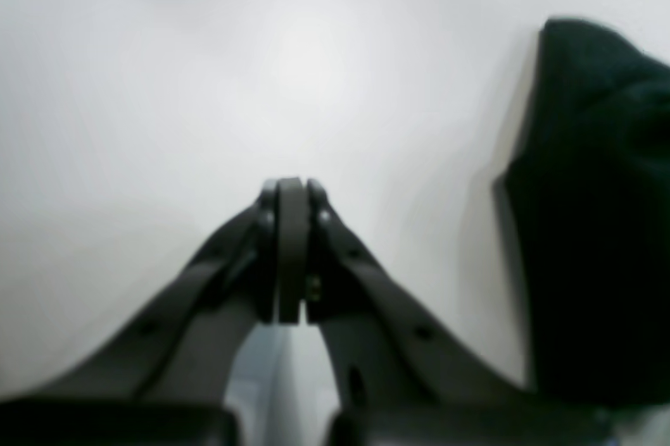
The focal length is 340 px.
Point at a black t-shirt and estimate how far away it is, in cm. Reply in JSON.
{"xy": [601, 211], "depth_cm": 12.2}
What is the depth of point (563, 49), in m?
0.14
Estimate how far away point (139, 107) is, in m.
0.14
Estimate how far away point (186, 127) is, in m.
0.14
